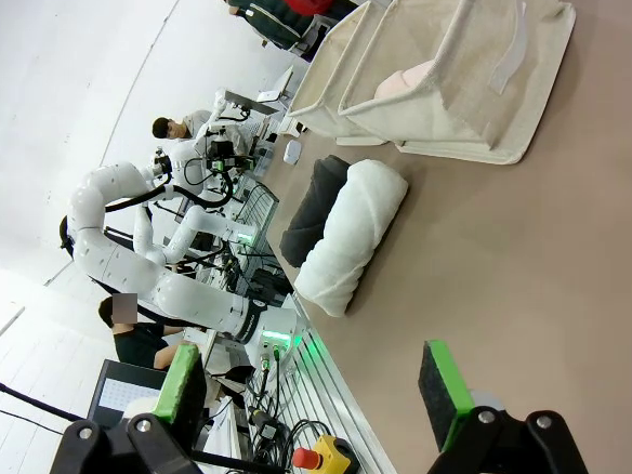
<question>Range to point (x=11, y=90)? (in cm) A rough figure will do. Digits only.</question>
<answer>345</answer>
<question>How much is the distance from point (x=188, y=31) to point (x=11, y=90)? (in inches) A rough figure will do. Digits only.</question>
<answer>91</answer>
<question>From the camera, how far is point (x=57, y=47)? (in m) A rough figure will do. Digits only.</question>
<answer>3.50</answer>
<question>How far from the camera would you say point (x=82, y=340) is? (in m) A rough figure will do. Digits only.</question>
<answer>4.09</answer>
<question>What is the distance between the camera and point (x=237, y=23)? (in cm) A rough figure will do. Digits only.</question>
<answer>409</answer>
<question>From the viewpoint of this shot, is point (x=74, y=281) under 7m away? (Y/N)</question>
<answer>Y</answer>
